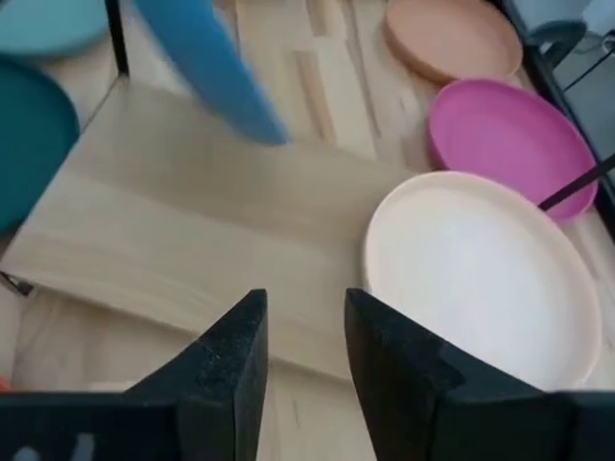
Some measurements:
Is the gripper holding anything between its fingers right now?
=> No, the black fingers are open with nothing between them.
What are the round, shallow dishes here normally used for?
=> Serving or eating food
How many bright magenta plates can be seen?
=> One
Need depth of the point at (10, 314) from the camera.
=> 28.3 cm
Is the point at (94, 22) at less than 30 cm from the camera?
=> no
